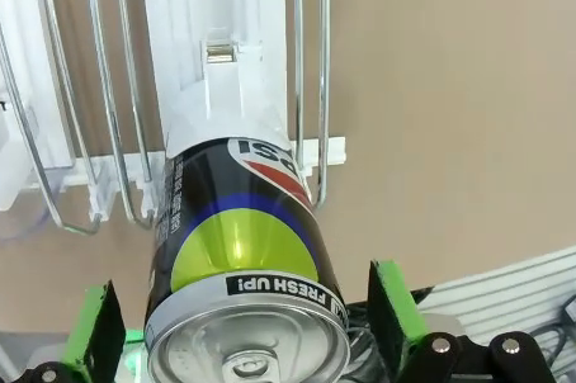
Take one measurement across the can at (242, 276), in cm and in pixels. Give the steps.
Actual size ≈ 5.2 cm
Edge pixels: (151, 276), (334, 276)
Apparent size = 334 - 151 = 183 px
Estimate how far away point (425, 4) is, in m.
0.215
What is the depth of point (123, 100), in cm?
22.9
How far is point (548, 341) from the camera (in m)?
0.625
